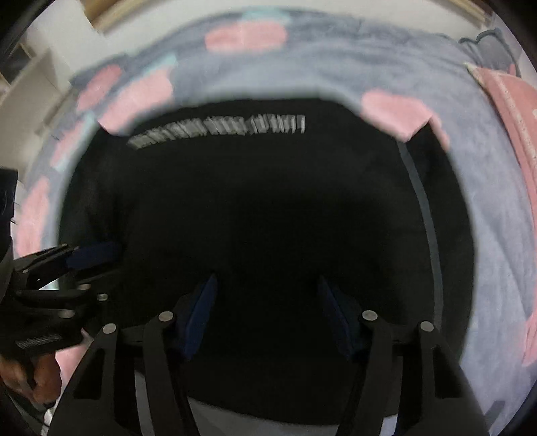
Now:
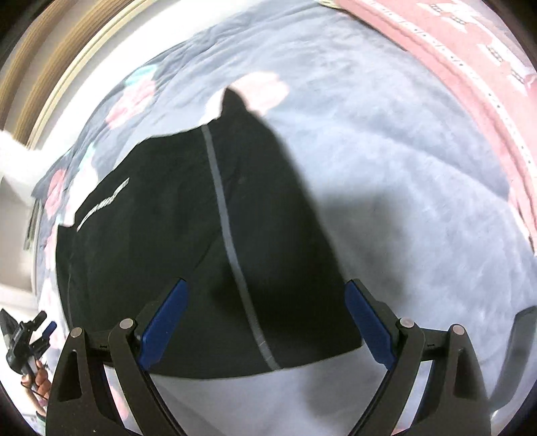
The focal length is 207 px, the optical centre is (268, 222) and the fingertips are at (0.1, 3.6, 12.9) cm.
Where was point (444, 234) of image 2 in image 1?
[497, 331]
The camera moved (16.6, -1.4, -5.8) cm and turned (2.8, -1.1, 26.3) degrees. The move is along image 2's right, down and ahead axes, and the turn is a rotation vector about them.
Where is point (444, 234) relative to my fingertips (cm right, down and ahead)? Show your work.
Match in image 1: (497, 331)
Lens distortion: too large to triangulate
Depth ≈ 15.3 cm
Right of the camera ≈ 18.1 cm
Down from the camera ≈ 1.2 cm
Offset = (right, down, depth) − fingertips = (18.1, 1.2, 15.3) − (0.1, 3.6, 12.9) = (18.0, -2.4, 2.4) cm
Is that point where the fingertips would close? no
